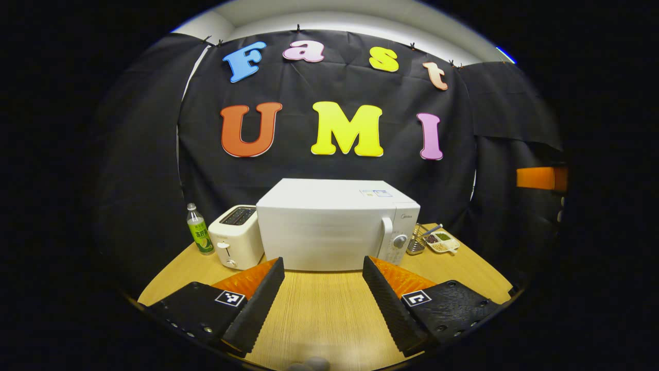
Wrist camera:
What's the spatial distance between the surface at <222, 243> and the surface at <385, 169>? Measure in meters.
Approx. 0.758 m
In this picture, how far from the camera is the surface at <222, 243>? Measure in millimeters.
Approx. 343 mm
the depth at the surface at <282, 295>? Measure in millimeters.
Approx. 315 mm
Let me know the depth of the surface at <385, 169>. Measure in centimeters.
Approx. 77.7 cm
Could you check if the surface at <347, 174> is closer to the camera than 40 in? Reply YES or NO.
YES
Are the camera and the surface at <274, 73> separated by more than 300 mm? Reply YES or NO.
YES
